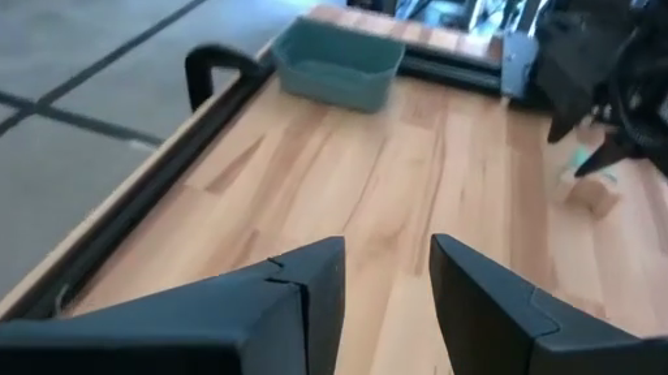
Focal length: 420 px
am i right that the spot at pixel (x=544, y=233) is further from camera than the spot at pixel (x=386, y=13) nope
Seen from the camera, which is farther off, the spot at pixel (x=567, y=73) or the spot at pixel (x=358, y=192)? spot at pixel (x=358, y=192)
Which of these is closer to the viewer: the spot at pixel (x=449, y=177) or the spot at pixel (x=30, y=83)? spot at pixel (x=449, y=177)
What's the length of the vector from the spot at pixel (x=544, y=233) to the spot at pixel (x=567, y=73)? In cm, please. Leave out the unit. 17.2
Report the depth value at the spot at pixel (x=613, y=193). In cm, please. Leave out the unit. 41.7
